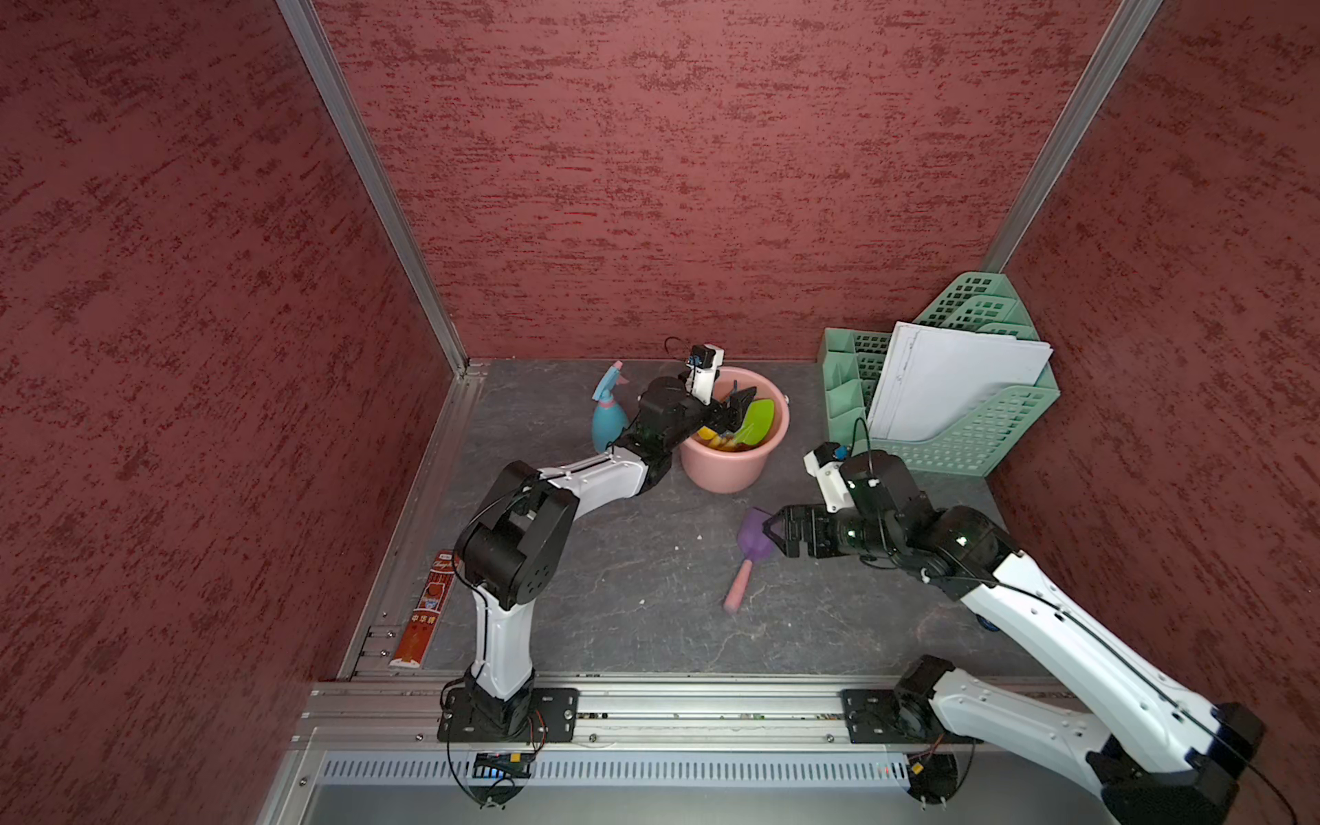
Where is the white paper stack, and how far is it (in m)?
(924, 379), 0.925 m
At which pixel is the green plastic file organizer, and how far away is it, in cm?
(955, 392), 93.3 cm
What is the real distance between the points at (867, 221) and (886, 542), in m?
0.690
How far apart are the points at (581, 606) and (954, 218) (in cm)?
101.5
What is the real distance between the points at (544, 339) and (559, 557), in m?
0.775
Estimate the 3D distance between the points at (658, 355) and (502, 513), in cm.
78.8
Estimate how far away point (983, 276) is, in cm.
102.7
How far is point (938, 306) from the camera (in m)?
1.101
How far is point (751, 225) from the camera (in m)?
0.982
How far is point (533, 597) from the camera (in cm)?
53.4
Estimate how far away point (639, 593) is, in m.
0.879
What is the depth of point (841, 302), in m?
1.136
